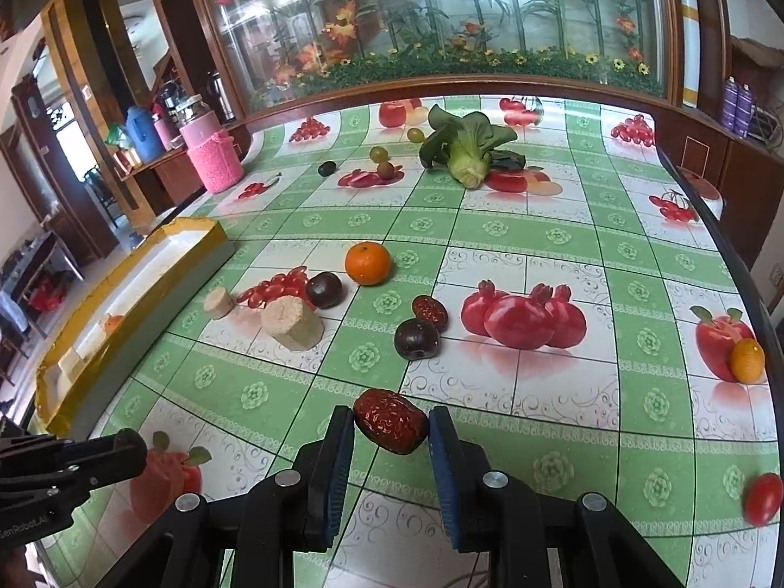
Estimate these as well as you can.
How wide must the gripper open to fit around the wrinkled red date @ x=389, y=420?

about 20 mm

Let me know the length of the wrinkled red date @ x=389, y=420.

about 29 mm

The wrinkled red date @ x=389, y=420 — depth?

about 115 mm

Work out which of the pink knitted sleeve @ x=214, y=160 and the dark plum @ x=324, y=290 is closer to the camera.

the dark plum

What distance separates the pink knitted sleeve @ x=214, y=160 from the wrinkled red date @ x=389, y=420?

about 550 mm

